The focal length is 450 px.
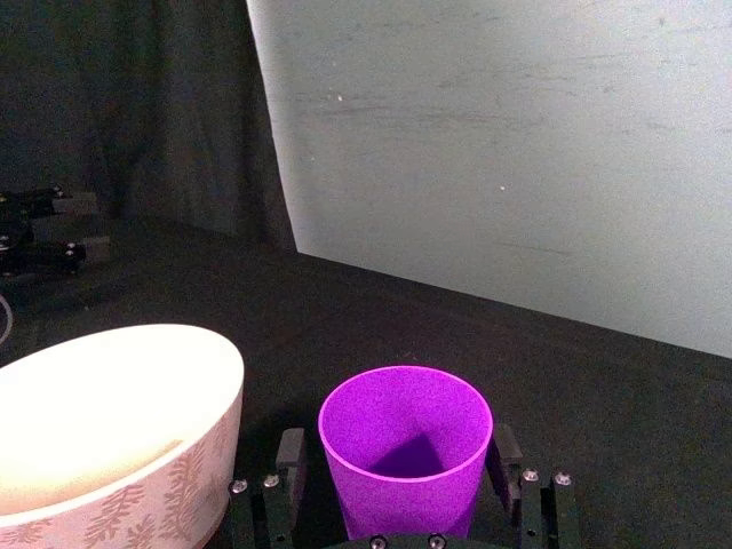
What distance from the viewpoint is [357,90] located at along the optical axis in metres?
0.79

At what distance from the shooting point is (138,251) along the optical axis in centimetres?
63.3

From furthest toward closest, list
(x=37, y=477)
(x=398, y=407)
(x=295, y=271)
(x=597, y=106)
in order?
(x=597, y=106)
(x=295, y=271)
(x=37, y=477)
(x=398, y=407)

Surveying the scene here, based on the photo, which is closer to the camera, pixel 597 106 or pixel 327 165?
pixel 597 106

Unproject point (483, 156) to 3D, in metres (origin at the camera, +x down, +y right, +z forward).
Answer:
(-0.181, 0.180, 0.684)

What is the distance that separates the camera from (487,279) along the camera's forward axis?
0.76 metres

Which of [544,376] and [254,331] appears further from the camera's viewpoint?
[254,331]

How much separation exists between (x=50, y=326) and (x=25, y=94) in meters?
0.47

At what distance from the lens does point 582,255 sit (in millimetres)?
645

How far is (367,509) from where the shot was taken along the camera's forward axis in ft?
0.44

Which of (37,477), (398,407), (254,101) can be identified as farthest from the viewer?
(254,101)

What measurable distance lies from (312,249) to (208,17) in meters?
0.49

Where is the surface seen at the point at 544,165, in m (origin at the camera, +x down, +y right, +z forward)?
(-0.155, 0.254, 0.633)

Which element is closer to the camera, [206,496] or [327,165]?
[206,496]

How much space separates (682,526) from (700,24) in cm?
52.4

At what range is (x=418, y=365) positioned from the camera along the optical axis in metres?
0.34

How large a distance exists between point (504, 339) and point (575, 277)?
360 mm

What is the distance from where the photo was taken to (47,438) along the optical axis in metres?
0.23

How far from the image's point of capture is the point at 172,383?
0.856ft

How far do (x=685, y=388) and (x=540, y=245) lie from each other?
0.40 metres

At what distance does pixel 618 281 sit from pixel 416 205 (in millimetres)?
338

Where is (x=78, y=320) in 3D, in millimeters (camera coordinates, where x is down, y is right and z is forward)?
(45, -286, 445)

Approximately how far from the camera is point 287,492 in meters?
0.13
